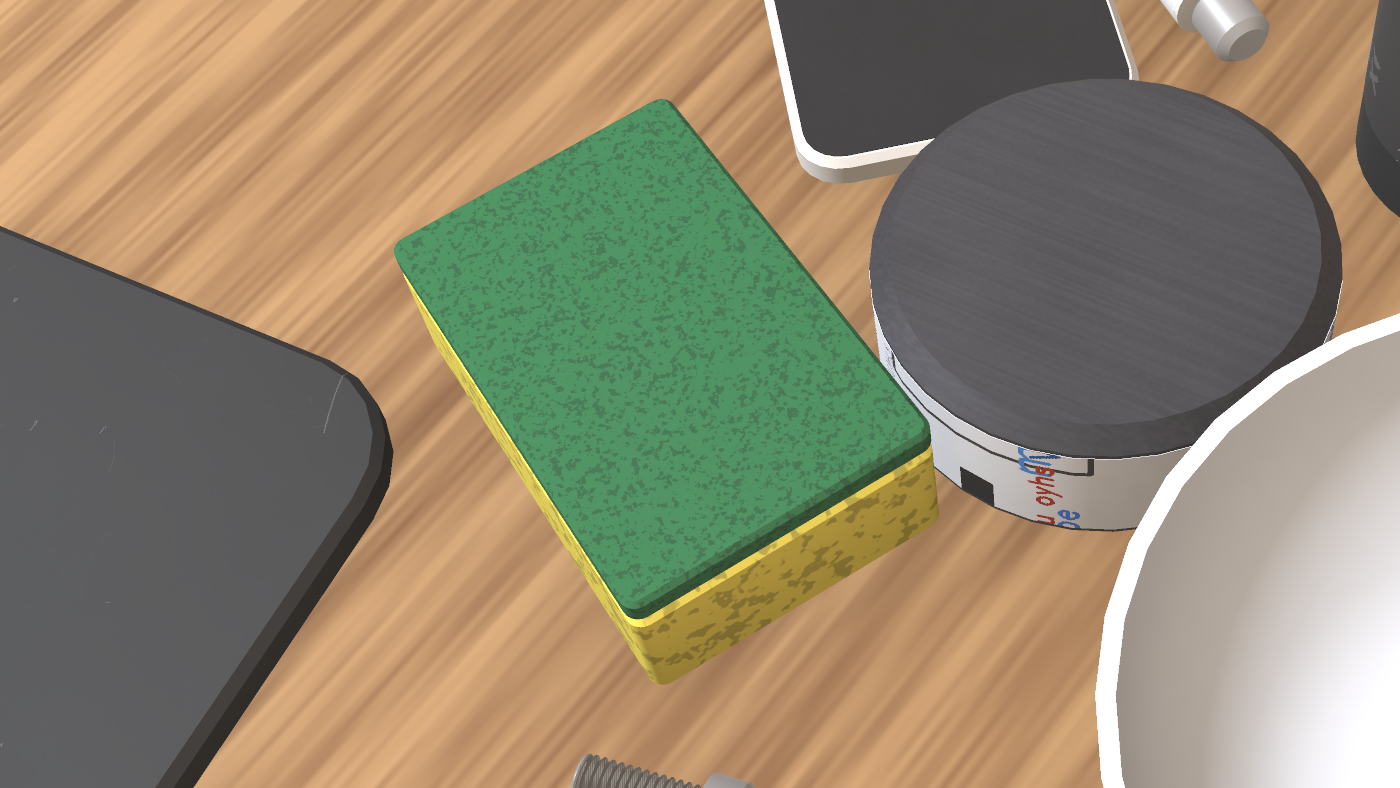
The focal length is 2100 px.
Q1. Ranking pixel column 1379, row 527 and pixel column 495, row 473 by distance from the camera, which comes out farther?
A1. My answer is pixel column 495, row 473.

Q2. Is the sponge at column 672, row 387 more distant from the camera than 70 cm? Answer yes or no.
A2. no

Q3. Range to the can at column 1095, row 289, in cm?
A3. 37.6 cm from the camera.

Q4. How long would a straight line from pixel column 1379, row 527 to the sponge at column 672, row 387 be, in cm?
A4. They're about 12.5 cm apart.

Q5. Estimate the distance from the camera to pixel column 737, row 536. (in cm)
A5. 36.1 cm.

Q6. what is distance of pixel column 664, row 777 to the camera
(in cm)
A6. Maybe 36.5 cm.

Q7. Pixel column 515, row 412 — depth, in cm?
A7. Estimated at 38.2 cm.

Q8. distance camera pixel column 872, row 517
(in cm)
A8. 37.8 cm from the camera.

